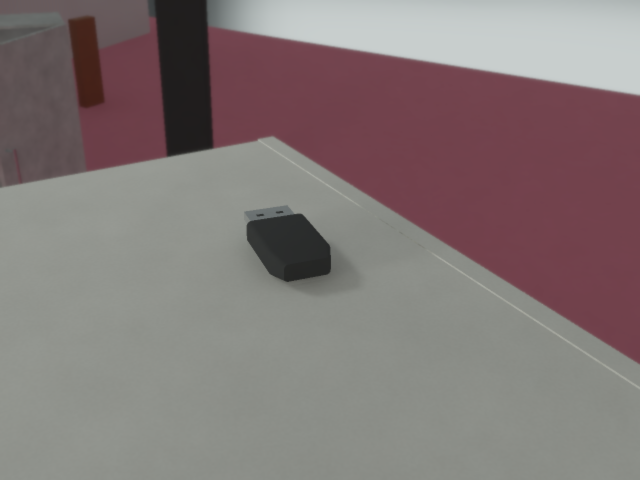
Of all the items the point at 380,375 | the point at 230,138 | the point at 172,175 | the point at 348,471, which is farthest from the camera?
the point at 230,138

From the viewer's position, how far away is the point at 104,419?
14.3 cm

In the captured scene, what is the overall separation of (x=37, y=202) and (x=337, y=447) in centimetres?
14.3

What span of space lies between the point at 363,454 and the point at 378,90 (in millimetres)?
4320

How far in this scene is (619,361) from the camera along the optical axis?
16.4 cm

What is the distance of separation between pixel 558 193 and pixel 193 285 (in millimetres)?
3031

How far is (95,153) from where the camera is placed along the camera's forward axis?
329.9 centimetres

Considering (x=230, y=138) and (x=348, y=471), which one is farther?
(x=230, y=138)

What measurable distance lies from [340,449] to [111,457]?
43 millimetres

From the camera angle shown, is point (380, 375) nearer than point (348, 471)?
No

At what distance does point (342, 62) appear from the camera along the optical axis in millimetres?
4924

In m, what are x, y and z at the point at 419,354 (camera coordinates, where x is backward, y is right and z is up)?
(-0.165, 0.023, -0.026)

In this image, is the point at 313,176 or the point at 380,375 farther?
the point at 313,176

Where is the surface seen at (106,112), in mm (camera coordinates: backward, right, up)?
(-3832, -1145, 684)

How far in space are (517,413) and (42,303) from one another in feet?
0.384

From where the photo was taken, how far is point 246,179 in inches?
9.96

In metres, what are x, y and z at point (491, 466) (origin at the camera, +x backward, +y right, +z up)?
(-0.135, 0.032, -0.043)

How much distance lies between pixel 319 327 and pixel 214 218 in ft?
0.220

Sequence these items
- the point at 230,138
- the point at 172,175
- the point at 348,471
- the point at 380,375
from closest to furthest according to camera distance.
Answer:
1. the point at 348,471
2. the point at 380,375
3. the point at 172,175
4. the point at 230,138

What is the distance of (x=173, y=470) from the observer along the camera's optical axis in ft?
0.433

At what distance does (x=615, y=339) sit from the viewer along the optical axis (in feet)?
6.871

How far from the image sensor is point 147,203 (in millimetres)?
233

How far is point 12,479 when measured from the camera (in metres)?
0.129
